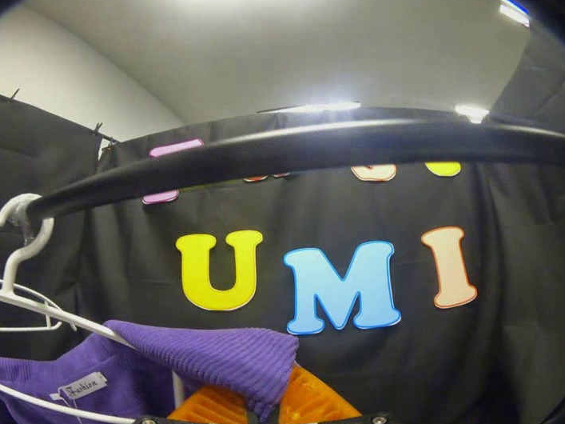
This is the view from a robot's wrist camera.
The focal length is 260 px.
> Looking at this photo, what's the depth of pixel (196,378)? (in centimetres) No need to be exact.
Around 9 cm
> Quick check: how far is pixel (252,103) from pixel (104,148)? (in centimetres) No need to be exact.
Around 236 cm
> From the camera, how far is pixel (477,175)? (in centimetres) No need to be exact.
Around 91 cm
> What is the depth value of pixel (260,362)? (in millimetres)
Around 95 mm
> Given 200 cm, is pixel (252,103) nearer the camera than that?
No
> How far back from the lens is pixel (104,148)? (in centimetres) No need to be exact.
Around 129 cm
